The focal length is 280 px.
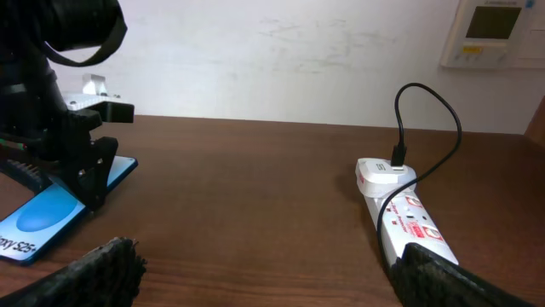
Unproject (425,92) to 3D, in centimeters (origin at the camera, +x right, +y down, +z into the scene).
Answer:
(33.1, -12.8, 58.5)

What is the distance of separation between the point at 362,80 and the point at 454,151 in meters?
0.224

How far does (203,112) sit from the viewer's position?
2.048 ft

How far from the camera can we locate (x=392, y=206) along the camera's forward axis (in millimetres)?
341

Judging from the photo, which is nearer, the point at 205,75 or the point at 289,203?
the point at 289,203

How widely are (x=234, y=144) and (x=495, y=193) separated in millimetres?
434

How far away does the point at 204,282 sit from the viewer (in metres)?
0.270

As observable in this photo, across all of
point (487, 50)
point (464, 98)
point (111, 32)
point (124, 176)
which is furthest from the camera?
point (464, 98)

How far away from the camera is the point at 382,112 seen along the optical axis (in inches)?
23.97

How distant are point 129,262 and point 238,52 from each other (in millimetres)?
527

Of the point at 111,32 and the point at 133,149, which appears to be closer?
the point at 111,32

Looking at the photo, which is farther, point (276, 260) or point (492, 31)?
point (492, 31)

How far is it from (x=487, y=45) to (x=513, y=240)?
37.9 cm

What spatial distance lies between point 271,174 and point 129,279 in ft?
1.166

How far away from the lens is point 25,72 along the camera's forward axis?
0.732ft

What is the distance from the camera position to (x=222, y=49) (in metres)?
0.557

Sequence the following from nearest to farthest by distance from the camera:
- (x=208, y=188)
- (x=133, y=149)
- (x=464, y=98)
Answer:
1. (x=208, y=188)
2. (x=133, y=149)
3. (x=464, y=98)

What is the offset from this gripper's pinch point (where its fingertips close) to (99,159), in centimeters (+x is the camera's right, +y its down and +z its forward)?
(-17.3, -2.8, 18.3)

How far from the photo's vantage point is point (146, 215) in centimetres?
34.8

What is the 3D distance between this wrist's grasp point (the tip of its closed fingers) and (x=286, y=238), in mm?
240

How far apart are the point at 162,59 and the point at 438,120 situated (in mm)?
615

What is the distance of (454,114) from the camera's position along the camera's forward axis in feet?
1.931

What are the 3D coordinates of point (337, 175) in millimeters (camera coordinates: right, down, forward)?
(109, 36, 447)

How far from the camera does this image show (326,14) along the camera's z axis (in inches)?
20.45

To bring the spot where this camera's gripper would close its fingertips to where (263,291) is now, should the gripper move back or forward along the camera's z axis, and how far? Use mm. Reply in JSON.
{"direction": "forward", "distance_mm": 170}

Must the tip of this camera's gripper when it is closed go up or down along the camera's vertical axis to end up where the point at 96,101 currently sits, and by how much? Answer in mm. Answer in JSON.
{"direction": "up", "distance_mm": 91}

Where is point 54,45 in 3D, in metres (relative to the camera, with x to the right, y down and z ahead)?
(-0.194, -0.096, 0.247)
